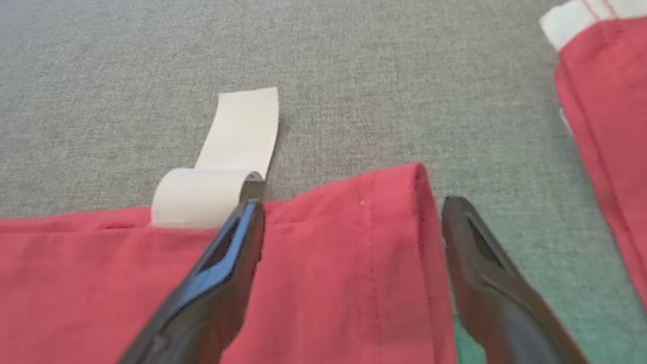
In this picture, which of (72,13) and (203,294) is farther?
(72,13)

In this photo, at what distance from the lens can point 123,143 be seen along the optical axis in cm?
15.8

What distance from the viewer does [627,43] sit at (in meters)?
0.108

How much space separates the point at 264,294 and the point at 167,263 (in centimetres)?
3.0

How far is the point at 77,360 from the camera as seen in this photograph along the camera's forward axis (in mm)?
116

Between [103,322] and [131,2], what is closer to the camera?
[103,322]

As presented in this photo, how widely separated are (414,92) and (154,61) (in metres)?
0.108

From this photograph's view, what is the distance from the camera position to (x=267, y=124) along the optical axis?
149 millimetres

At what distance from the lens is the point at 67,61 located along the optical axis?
0.194m

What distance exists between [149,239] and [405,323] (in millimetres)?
75

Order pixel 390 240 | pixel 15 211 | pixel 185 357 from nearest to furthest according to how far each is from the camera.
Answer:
pixel 185 357
pixel 390 240
pixel 15 211

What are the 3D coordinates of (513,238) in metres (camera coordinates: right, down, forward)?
(0.051, 0.015, 0.114)

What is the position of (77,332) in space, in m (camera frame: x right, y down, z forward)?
(-0.066, 0.040, 0.119)

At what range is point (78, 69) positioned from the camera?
0.621 ft

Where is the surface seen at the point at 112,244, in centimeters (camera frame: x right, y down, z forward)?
(-6.1, 1.8, 12.8)

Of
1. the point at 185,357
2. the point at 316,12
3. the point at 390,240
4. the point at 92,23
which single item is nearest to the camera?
the point at 185,357

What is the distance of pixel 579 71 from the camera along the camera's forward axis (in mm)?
111

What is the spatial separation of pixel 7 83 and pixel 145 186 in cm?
10.5

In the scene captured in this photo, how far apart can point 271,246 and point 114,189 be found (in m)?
0.063

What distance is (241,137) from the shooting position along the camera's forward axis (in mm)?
148

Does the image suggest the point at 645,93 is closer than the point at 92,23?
Yes

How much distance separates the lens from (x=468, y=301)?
82mm

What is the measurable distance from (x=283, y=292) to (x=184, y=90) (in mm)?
93
